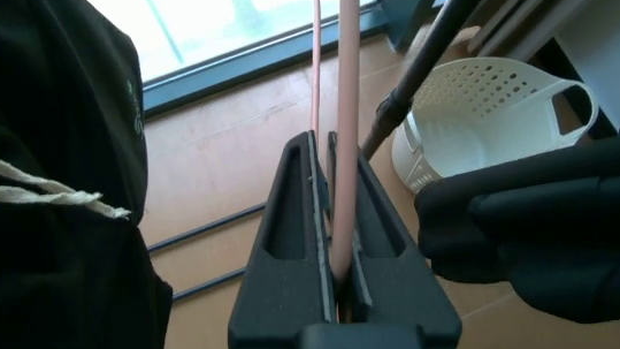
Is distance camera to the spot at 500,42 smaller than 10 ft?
yes

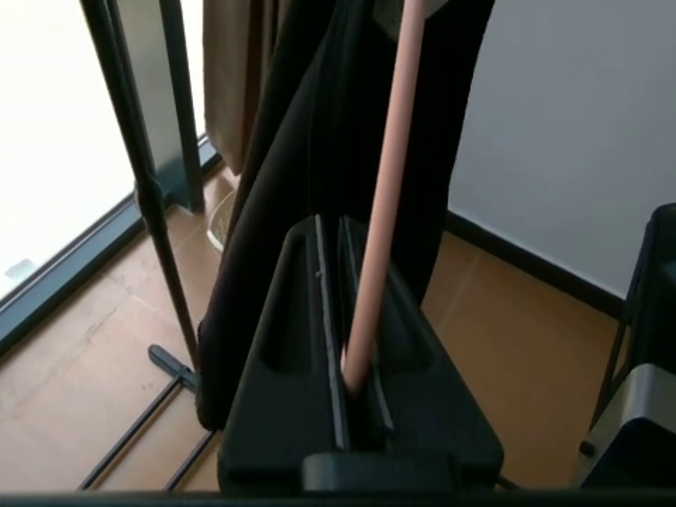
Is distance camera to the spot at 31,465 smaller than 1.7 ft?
no

